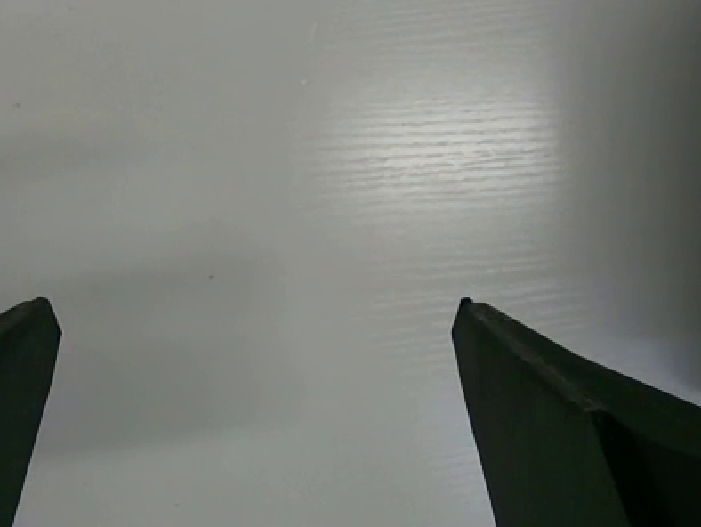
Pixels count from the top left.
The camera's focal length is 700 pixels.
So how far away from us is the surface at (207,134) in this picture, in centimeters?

About 27.9 cm from the camera.

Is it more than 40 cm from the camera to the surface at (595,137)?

no

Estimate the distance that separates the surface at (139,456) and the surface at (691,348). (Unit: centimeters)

They're about 24.5 cm apart.

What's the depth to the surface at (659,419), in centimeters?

The surface at (659,419) sits about 8.7 cm away.

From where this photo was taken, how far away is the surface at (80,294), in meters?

It's about 0.279 m away.

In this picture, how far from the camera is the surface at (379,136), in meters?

Approximately 0.291 m.

